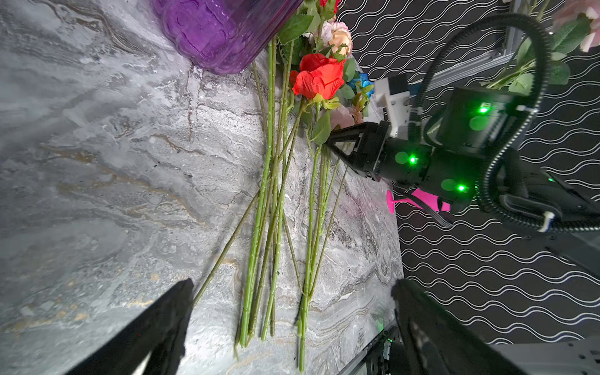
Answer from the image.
Query: With fingertips that can travel 10cm in a straight line, would the gripper manage to reach the red rose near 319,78? Yes or no?
Result: no
Query: The red rose near 319,78 needs to end up where the thin stem near 251,205 is; how far left/right, up/down and forward/back should it go by the camera's axes? (in cm)
Result: left 8.0, down 14.6, back 4.3
